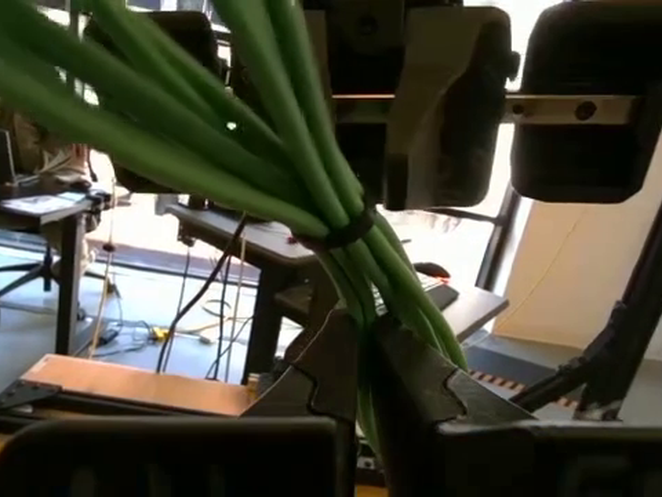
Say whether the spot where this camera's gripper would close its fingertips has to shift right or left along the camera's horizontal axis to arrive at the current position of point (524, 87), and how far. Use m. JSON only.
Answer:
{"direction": "right", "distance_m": 0.060}

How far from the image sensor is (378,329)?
93 millimetres

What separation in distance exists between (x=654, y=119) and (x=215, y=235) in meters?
1.000

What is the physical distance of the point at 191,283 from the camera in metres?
3.107

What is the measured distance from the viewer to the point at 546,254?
3215mm

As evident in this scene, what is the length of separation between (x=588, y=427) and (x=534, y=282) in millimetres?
3567

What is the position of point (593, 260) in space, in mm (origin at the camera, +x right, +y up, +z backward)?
(1832, -83, -3153)

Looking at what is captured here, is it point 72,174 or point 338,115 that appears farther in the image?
point 72,174

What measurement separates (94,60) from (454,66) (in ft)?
0.300

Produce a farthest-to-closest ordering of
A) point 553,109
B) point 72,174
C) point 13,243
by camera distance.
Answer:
point 13,243
point 72,174
point 553,109

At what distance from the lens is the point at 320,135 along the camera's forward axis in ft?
0.282

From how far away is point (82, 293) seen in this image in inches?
101.64

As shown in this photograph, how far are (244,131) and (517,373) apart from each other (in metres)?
3.143

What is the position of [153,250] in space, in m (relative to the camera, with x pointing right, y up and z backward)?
(-1.292, -0.015, -3.204)

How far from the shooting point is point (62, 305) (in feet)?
6.397

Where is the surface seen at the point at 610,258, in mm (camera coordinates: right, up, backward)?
(1929, -72, -3125)

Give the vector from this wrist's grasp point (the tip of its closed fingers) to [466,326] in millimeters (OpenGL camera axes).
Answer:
(295, -153, -891)

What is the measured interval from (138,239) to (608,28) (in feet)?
11.077

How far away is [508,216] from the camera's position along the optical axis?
136.86 inches

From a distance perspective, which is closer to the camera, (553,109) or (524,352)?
(553,109)

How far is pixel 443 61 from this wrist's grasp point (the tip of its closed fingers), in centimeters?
7.7

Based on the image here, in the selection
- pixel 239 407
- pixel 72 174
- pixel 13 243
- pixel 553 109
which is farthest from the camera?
pixel 13 243

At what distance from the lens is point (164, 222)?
10.401 feet

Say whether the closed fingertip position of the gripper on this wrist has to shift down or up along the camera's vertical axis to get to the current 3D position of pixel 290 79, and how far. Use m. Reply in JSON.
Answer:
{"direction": "up", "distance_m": 0.051}

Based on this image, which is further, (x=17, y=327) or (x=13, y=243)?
(x=13, y=243)

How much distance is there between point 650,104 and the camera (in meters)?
0.143

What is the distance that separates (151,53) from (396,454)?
0.254ft
